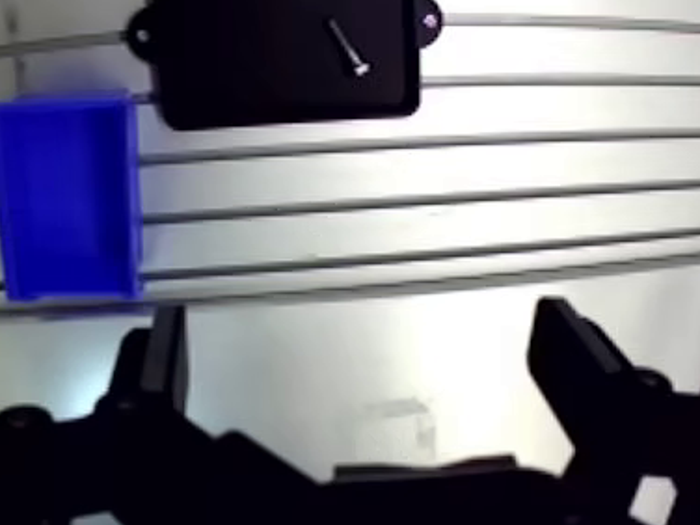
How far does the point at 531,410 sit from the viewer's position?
0.70 meters

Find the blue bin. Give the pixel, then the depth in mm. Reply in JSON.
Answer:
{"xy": [67, 196], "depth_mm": 540}

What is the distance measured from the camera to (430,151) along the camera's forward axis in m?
0.59

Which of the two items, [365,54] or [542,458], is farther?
[542,458]

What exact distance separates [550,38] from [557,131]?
0.268 feet

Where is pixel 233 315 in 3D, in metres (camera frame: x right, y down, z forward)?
(-0.098, 0.045, 0.597)

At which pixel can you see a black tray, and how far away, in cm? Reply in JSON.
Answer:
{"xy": [233, 26], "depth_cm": 51.1}

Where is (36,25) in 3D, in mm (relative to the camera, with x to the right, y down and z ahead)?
(-236, -183, 488)

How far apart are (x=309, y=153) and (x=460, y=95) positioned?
13.4cm

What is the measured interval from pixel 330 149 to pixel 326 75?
2.48 inches

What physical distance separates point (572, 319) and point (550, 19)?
475 mm

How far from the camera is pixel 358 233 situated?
1.976 feet

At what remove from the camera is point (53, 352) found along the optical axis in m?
0.58

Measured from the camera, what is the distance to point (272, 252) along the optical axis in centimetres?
59.5

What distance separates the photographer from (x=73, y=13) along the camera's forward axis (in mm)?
491

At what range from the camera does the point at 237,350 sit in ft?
2.00

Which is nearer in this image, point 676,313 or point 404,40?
point 404,40

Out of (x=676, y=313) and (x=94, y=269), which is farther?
(x=676, y=313)

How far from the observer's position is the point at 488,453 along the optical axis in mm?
706
